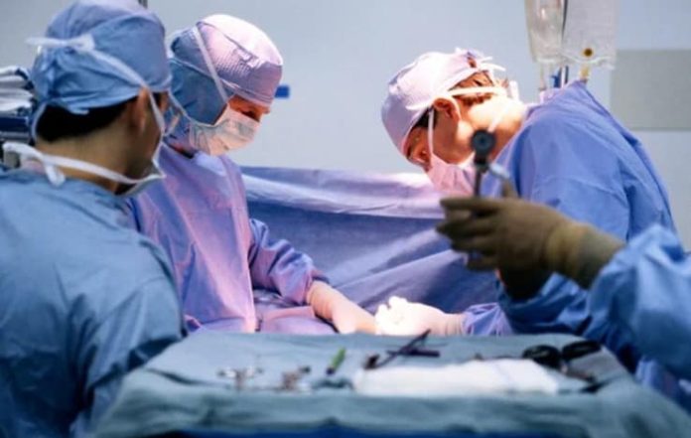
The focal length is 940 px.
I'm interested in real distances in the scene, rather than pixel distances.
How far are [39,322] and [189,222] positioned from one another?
109cm

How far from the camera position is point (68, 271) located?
1461 mm

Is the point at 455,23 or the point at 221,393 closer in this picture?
the point at 221,393

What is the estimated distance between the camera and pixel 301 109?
3.45 m

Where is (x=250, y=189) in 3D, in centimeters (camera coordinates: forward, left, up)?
(292, 30, 9)

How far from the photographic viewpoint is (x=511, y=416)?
1.00 m

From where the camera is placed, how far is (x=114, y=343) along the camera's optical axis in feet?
4.60

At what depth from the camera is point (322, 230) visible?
2947 mm

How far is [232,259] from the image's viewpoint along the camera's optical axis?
261cm

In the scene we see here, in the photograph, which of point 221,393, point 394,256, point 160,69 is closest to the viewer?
point 221,393

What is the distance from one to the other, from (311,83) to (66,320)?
2114 millimetres

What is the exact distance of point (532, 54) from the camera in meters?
2.38

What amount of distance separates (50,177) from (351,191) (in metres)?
1.43

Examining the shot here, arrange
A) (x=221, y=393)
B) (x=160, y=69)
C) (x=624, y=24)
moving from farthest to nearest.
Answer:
(x=624, y=24) → (x=160, y=69) → (x=221, y=393)

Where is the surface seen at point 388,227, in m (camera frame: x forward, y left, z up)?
(2.90, -0.13, -0.03)

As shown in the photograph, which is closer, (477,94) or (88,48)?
(88,48)

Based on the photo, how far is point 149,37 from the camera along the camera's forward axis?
5.67ft

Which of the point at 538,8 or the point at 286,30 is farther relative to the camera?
the point at 286,30

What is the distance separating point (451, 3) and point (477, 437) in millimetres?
2581

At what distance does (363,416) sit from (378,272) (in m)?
1.86

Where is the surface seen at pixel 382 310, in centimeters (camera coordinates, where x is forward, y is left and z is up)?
(264, -10, -26)

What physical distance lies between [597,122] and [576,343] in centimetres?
77

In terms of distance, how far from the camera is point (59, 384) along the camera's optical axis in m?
1.50
